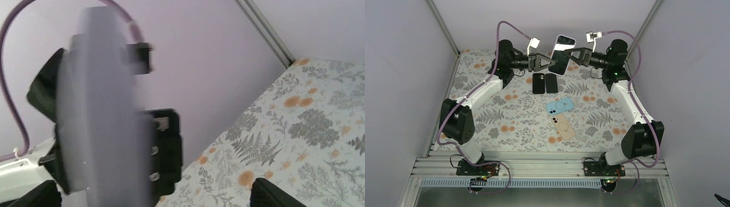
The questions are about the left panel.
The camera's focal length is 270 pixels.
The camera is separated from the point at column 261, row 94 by thirty-six inches.
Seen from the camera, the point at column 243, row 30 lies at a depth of thirty-three inches.
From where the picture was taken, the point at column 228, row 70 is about thirty-four inches away.
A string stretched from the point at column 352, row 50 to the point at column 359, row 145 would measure ten inches.
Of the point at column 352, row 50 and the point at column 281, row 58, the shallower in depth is the point at column 352, row 50.
